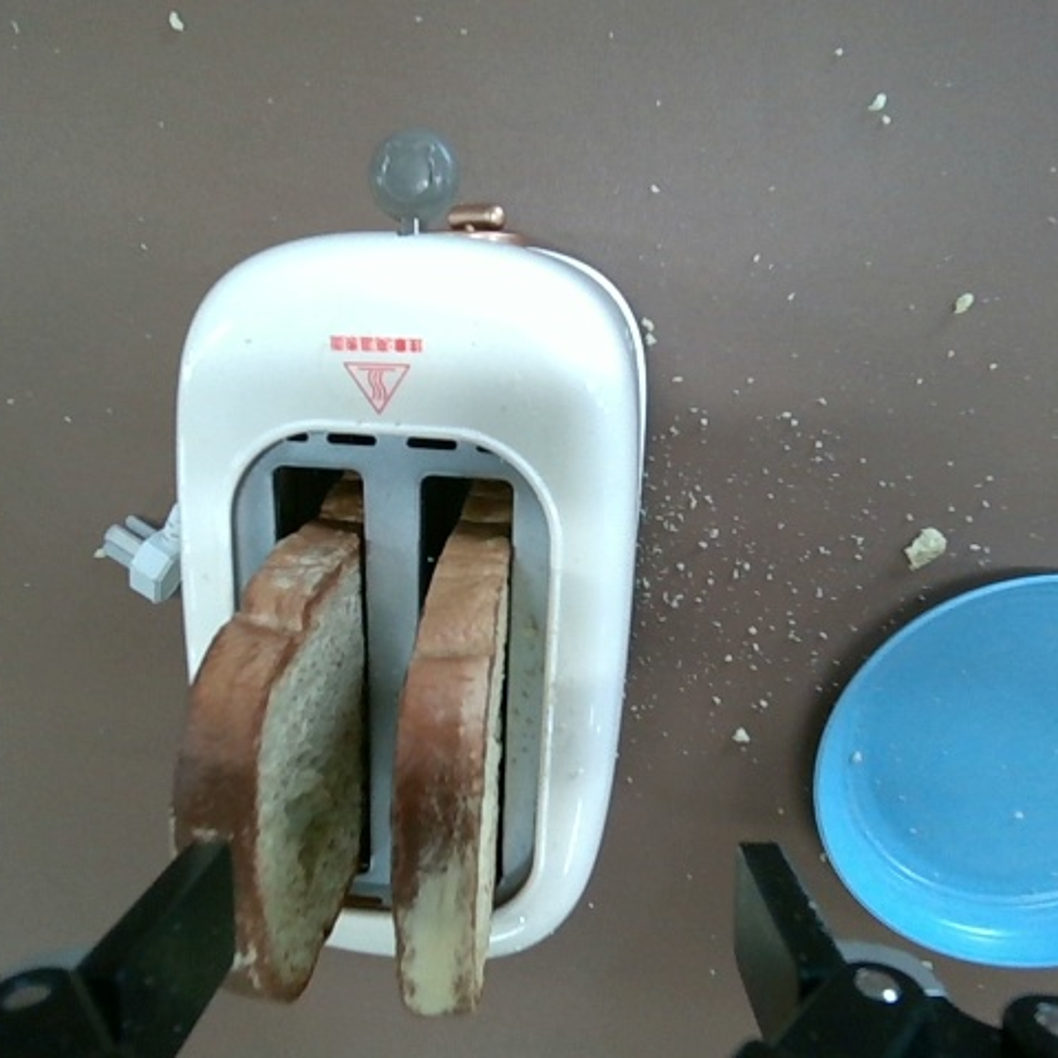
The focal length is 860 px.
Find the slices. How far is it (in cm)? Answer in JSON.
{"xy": [303, 752], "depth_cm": 20.9}
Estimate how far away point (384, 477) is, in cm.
23.2
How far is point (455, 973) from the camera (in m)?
0.187
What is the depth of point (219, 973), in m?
0.144
